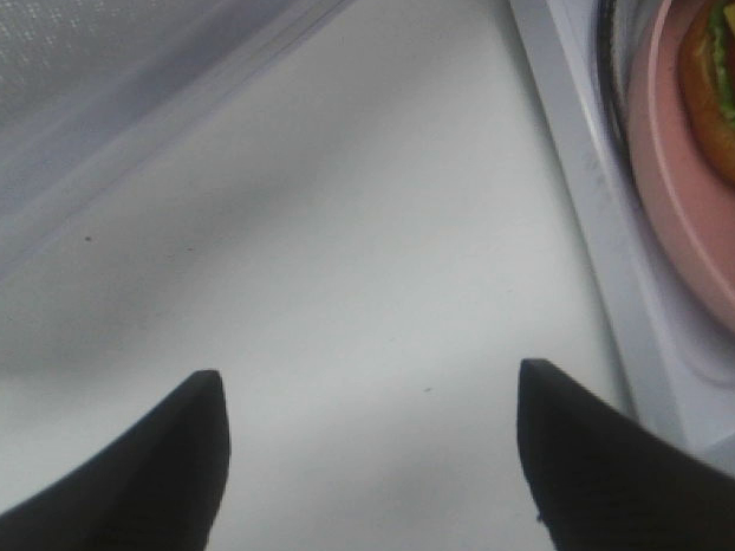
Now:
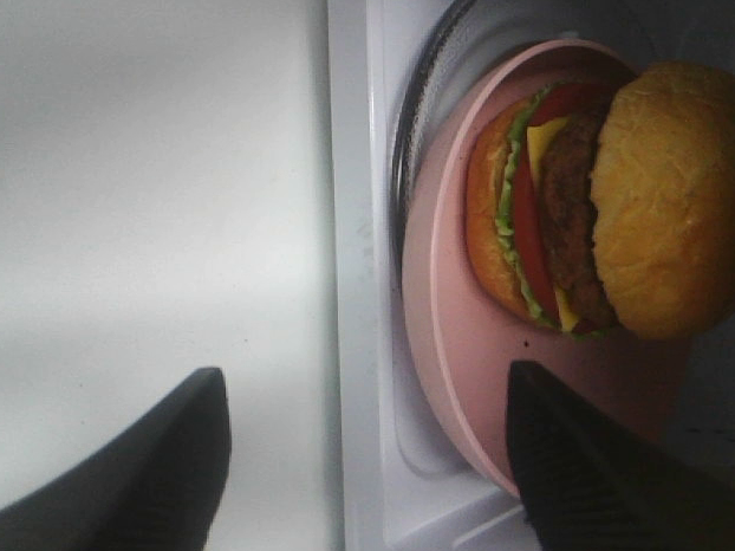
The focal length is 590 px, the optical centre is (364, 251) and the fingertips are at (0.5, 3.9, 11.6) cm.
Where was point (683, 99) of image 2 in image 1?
out of view
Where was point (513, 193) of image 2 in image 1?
[729, 74]
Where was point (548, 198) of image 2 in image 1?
out of view
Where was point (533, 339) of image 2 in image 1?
out of view
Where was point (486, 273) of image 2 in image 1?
[728, 164]
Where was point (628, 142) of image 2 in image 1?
out of view
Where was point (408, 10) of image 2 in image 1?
out of view
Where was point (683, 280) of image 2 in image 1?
out of view
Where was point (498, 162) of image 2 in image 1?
[706, 54]
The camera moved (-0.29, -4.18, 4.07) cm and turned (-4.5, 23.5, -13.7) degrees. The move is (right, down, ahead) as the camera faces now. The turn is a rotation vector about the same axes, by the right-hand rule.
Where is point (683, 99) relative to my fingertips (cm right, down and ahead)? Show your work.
In image 1: out of view, so can't triangulate
Depth ≈ 18.9 cm
Right of the camera = (x − centre x) × depth ÷ focal length = (683 − 364) × 18.9 ÷ 590 = 10.2 cm
Down from the camera = (y − centre y) × depth ÷ focal length = (99 − 251) × 18.9 ÷ 590 = -4.9 cm
Offset = (right, down, depth) − fingertips = (10.2, -4.9, 18.9) − (0.5, 3.9, 11.6) = (9.7, -8.8, 7.3) cm
Between the fingers? no
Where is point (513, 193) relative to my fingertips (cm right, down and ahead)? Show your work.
In image 1: (729, 74)
Lens distortion: small
Corrected for the turn = (729, 74) rotated by (4.5, -23.5, 13.7) degrees = (486, 107)
Parallax in y = 107 − 193 = -86 px
Pixels from centre = 107 − 251 = -144 px
Depth = (focal length × move down − pixels from centre × move ahead) ÷ parallax = (590 × (-4.18) − (-144) × 4.07) ÷ (-86) = (-2466.2 − (-586.08)) ÷ (-86) = -1880.12 ÷ (-86) = 21.9 cm
Right of the camera = (x − centre x) × depth ÷ focal length = (513 − 364) × 21.9 ÷ 590 = 5.5 cm
Down from the camera = (y − centre y) × depth ÷ focal length = (193 − 251) × 21.9 ÷ 590 = -2.2 cm
Offset = (right, down, depth) − fingertips = (5.5, -2.2, 21.9) − (0.5, 3.9, 11.6) = (5.0, -6.1, 10.3) cm
Between the fingers? no
